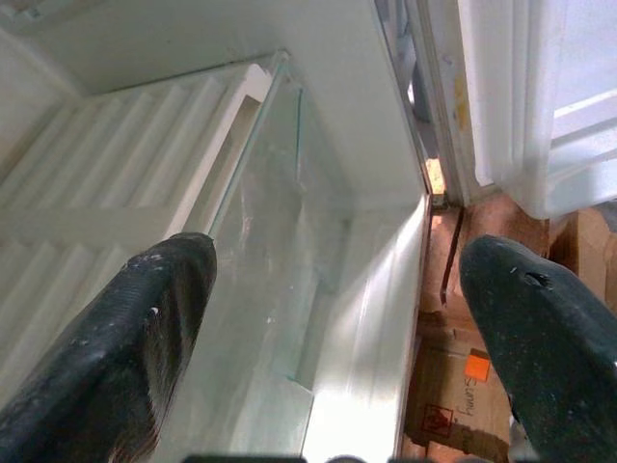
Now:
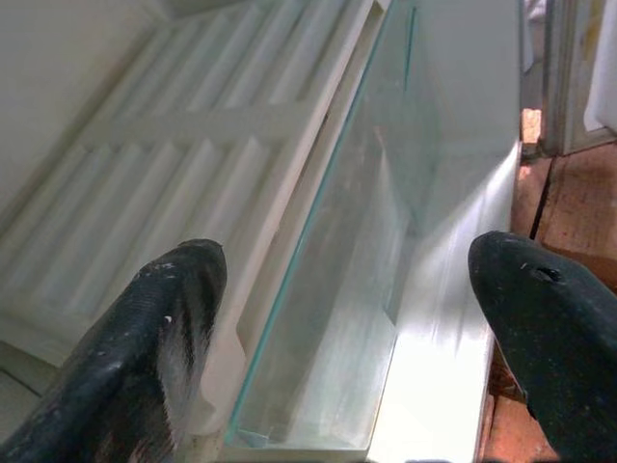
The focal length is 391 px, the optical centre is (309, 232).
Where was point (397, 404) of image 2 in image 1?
out of view
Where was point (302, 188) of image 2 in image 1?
hidden
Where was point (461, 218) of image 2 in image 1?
[373, 274]
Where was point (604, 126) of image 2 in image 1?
[494, 182]
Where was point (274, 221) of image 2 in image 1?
hidden
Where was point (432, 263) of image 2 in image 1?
[347, 322]
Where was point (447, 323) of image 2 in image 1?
[360, 384]
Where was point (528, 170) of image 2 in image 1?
[440, 219]
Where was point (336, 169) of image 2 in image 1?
hidden
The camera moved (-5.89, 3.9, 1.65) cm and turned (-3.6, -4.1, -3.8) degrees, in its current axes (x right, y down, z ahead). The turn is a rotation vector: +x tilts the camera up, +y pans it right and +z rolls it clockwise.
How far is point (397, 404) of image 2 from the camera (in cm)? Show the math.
In image 1: out of view, so can't triangulate
Estimated depth: about 32.8 cm
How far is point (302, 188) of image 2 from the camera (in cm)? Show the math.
In image 1: hidden, so can't triangulate
Estimated depth: about 19.0 cm
